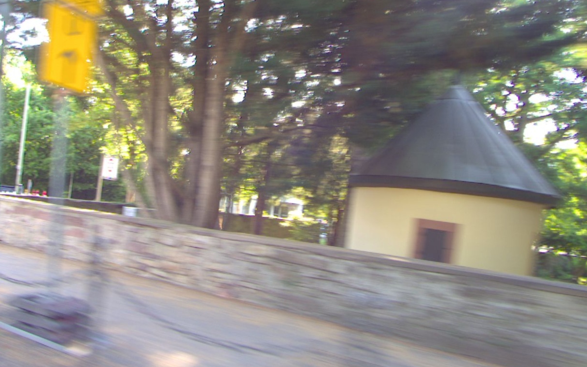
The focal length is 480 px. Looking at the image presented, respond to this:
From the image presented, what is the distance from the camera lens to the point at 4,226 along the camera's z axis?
924 centimetres

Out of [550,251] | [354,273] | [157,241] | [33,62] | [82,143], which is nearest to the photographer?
[354,273]

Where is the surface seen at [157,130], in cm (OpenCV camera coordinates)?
(-258, -97, 885)

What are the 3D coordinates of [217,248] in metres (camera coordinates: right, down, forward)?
(-1.11, 0.91, 6.79)

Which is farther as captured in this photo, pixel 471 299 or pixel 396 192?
pixel 396 192

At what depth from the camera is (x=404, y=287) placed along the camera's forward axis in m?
5.59

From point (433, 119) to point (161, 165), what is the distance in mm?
5936

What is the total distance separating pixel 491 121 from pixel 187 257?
7.36 meters

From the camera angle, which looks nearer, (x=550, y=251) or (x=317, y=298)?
(x=317, y=298)

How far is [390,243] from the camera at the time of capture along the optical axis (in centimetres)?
1003

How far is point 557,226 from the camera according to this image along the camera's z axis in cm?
3935

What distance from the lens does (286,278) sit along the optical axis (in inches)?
247

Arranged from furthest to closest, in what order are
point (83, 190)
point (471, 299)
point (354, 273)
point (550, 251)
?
point (550, 251) > point (83, 190) > point (354, 273) > point (471, 299)

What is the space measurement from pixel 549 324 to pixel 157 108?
22.3ft

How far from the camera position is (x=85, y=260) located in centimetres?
808

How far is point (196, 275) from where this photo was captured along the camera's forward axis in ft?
22.6

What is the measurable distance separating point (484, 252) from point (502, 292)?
181 inches

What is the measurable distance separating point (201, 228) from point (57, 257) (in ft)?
9.22

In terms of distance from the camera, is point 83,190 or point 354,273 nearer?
point 354,273

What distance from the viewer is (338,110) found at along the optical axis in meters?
8.61

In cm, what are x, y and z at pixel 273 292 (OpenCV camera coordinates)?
(-27, 139, 631)

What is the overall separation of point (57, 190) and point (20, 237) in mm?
34111

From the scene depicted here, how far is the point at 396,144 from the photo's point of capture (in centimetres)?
1073
